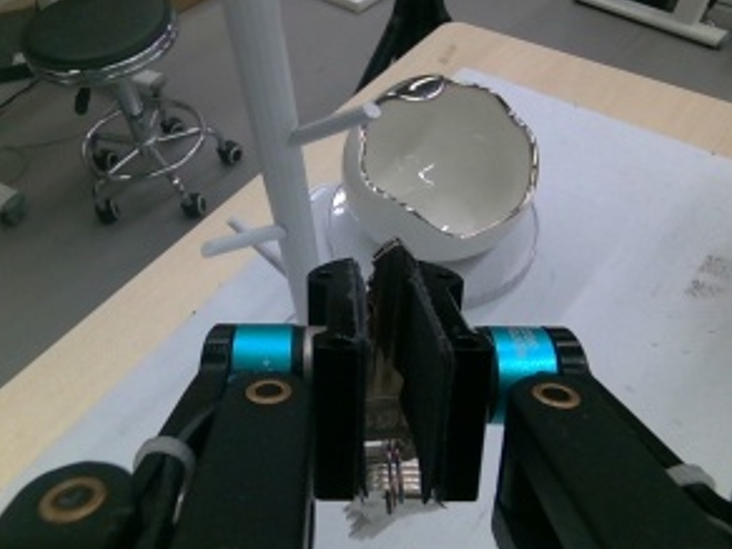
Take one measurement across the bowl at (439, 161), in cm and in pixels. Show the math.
Actual size ≈ 13.7 cm
Opposite edges: (376, 239), (503, 100)
Size in pixels = √((503 - 376)² + (239 - 100)²) = 188 px
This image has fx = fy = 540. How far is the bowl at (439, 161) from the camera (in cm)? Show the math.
Distance from the camera = focal length · actual size / size in pixels = 540 · 13.7 / 188 = 39.4 cm
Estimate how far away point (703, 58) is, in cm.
169.0
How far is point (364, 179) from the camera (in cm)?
35.5
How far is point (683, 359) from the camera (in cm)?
36.1
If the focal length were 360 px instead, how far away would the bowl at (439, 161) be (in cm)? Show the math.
Distance from the camera = focal length · actual size / size in pixels = 360 · 13.7 / 188 = 26.2 cm
